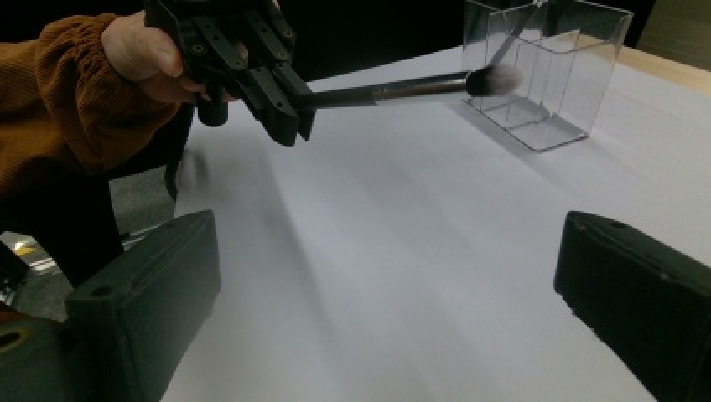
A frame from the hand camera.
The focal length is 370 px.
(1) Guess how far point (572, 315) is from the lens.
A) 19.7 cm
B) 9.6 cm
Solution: A)
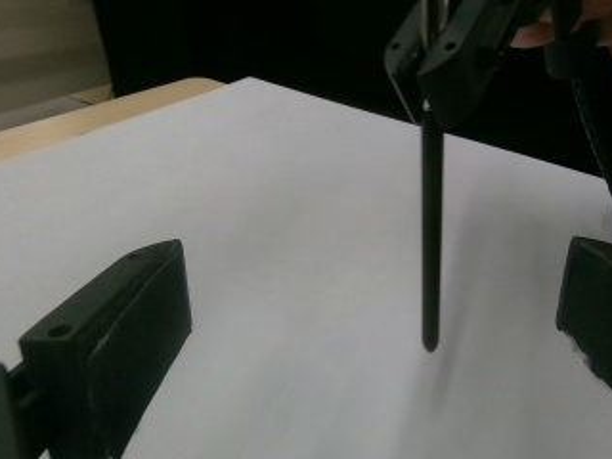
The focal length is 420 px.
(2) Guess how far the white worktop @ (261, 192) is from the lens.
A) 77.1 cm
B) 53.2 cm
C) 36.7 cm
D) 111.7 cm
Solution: C)
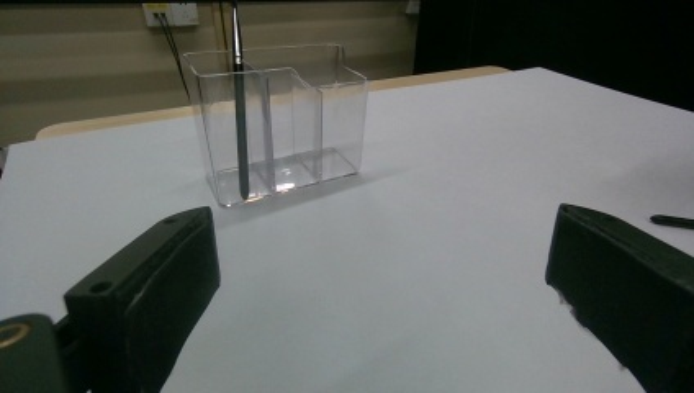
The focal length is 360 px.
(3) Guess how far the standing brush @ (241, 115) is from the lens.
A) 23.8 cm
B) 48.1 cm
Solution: A)
